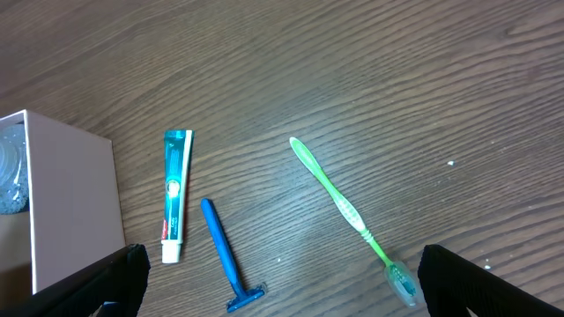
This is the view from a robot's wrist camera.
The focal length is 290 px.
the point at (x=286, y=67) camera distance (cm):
33.6
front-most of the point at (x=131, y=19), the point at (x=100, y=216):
point at (x=100, y=216)
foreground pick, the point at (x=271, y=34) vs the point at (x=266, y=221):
point at (x=266, y=221)
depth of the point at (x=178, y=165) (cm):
31.7
